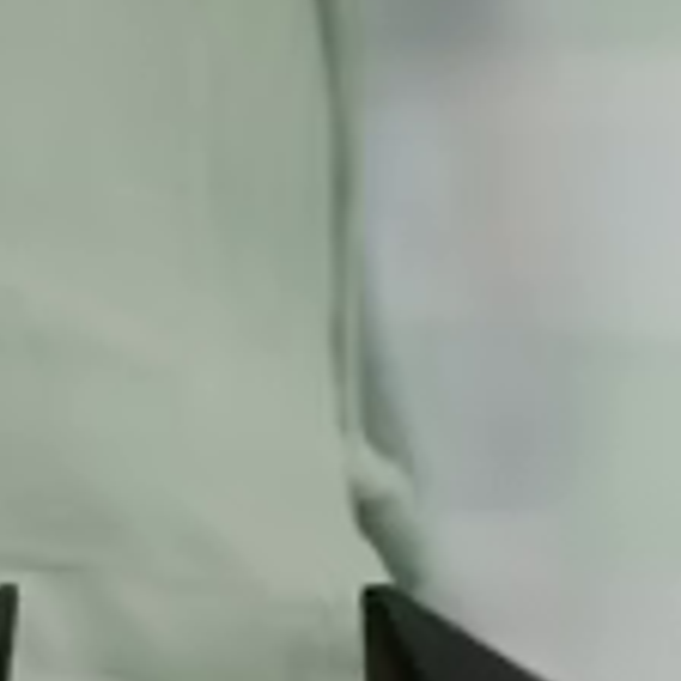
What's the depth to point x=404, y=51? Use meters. 0.196 meters
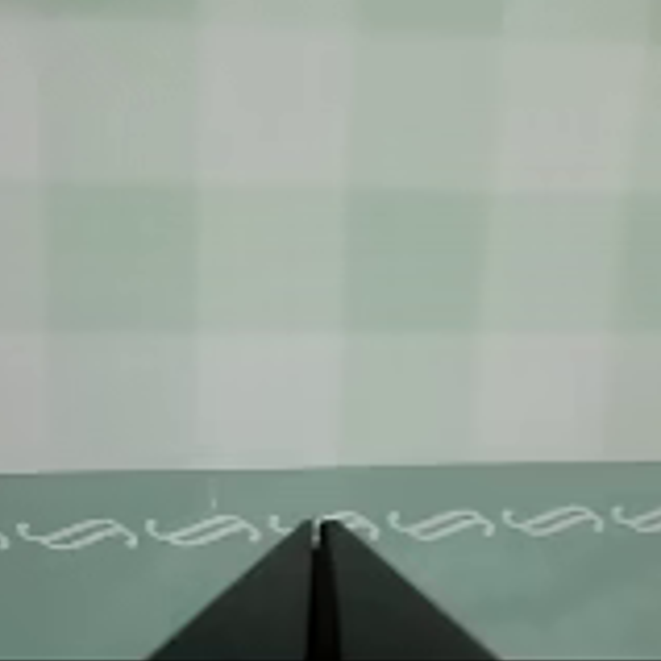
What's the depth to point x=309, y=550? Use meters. 0.174 meters
